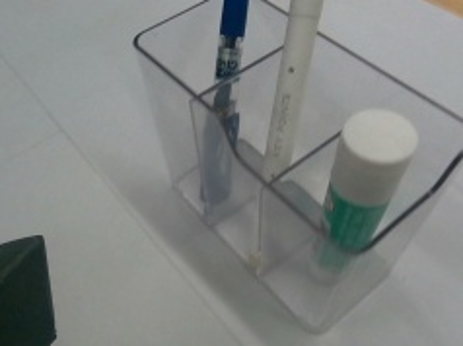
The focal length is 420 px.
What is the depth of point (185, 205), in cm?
25.4
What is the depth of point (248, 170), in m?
0.155
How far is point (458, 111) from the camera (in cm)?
28.0
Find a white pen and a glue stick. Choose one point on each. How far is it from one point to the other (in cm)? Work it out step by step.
White pen: at (290, 92), depth ≈ 17.9 cm
Glue stick: at (358, 181), depth ≈ 14.6 cm
Offset in the image plane ≈ 4.5 cm
Depth offset = 17.9 - 14.6 = 3.3 cm
Straight-line distance = √(offset in the image plane² + depth offset²) = √(4.5² + 3.3²) = 5.6 cm
